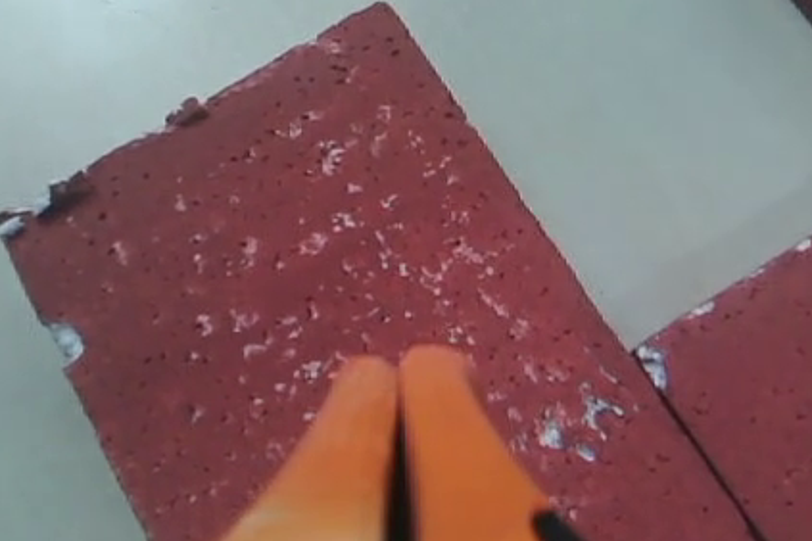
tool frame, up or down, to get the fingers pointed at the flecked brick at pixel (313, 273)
Down.
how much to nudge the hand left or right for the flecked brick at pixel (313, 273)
Left: 0.9 inches.
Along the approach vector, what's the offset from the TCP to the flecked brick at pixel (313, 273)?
4.4 inches.
